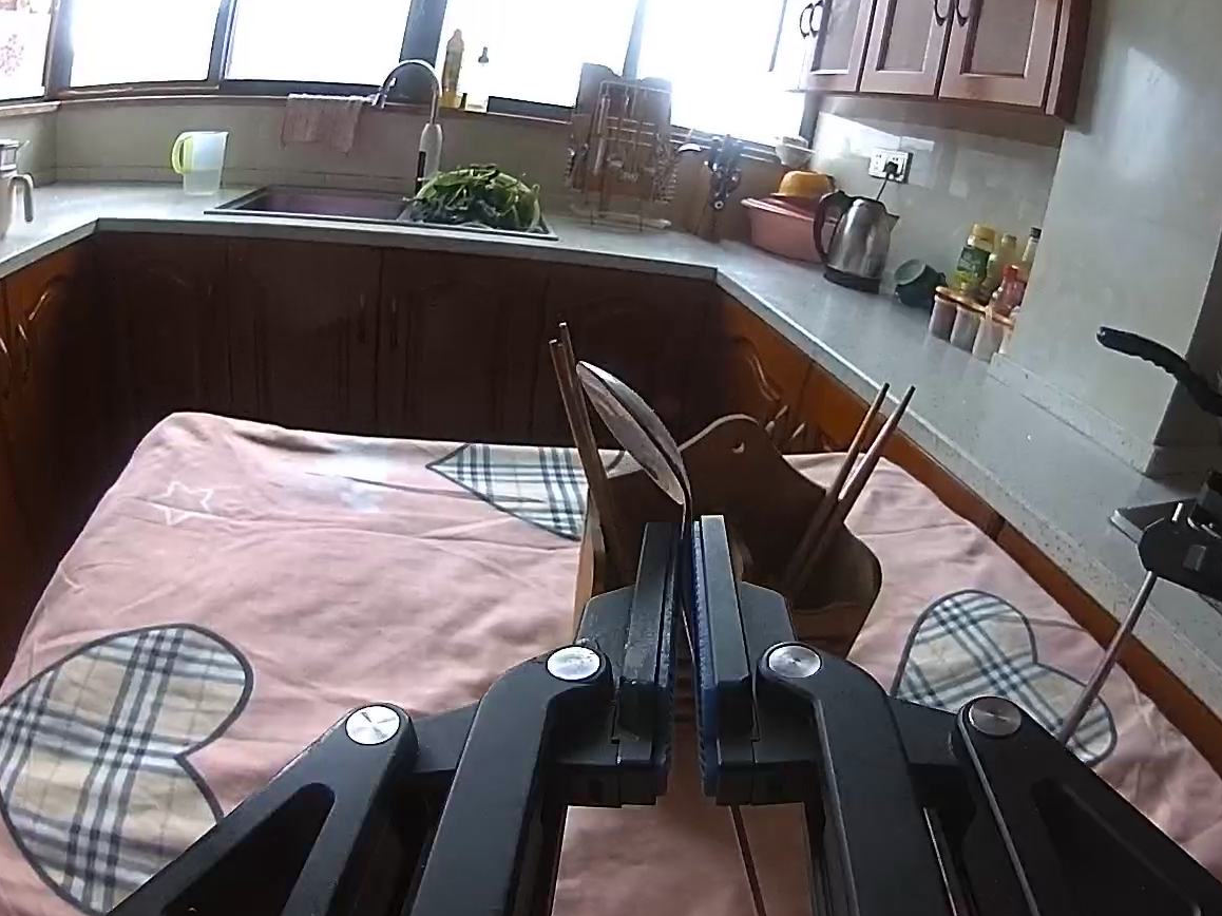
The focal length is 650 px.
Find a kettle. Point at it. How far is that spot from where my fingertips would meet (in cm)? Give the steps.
Where the fingertips would meet: at (675, 541), depth ≈ 13.1 cm
Kettle: at (852, 228), depth ≈ 151.6 cm
Forward = object depth − fingertip depth = 151.6 − 13.1 = 138.5 cm
Right of the fingertips ≈ 42.4 cm
Down from the fingertips ≈ -38.0 cm
Straight-line distance = √(forward² + right² + down²) = √(138.5² + 42.4² + (-38.0)²) = 149.7 cm
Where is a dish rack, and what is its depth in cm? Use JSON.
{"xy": [623, 156], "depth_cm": 163.0}
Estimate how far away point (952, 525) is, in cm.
61.4
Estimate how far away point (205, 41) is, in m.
1.432
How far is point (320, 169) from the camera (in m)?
1.539
